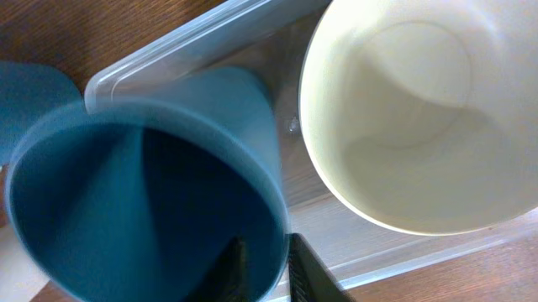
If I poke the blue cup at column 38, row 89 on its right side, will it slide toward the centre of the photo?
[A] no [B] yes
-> A
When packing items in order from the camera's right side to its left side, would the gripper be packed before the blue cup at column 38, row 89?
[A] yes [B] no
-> A
